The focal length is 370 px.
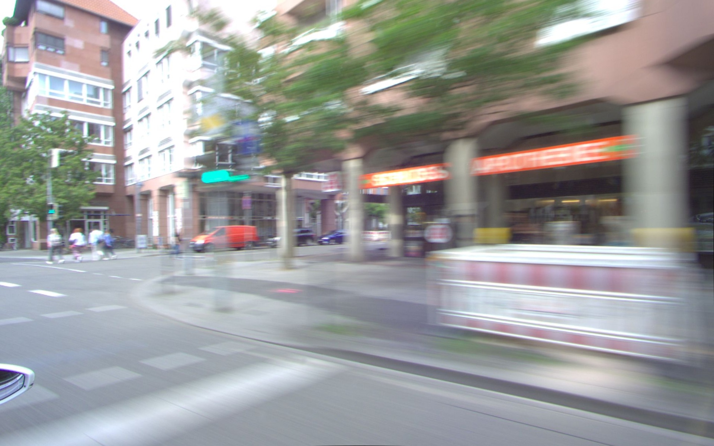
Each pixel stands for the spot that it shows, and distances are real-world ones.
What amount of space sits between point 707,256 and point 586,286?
9.47m

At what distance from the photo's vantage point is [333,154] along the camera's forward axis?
1481 centimetres

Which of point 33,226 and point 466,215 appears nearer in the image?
point 466,215

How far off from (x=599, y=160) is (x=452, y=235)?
4.40m

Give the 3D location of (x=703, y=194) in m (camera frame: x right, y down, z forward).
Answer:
(9.45, -0.92, 9.98)

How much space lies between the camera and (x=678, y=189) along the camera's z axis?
10297 mm

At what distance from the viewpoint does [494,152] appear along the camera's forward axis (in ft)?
45.7

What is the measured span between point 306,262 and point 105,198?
30567 mm

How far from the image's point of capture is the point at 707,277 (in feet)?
31.7

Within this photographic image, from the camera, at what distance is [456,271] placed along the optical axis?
455 centimetres

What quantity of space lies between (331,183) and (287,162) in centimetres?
750

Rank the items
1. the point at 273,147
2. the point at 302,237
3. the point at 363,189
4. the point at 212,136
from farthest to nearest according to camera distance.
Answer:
the point at 302,237 → the point at 363,189 → the point at 273,147 → the point at 212,136

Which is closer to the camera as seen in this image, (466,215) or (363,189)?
(466,215)

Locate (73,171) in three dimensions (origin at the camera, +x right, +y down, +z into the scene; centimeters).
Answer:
(-2179, -433, 2796)

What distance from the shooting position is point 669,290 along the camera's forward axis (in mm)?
3809

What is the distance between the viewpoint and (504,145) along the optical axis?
528 inches

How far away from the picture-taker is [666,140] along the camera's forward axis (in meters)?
8.41

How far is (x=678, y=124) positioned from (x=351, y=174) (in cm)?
1060

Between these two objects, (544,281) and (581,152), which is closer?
(544,281)

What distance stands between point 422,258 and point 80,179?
29425 millimetres

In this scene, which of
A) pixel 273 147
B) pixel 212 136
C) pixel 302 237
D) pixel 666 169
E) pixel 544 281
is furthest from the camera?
pixel 302 237

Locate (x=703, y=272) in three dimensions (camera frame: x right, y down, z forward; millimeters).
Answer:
(9593, 1141, 10123)

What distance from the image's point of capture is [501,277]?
445cm
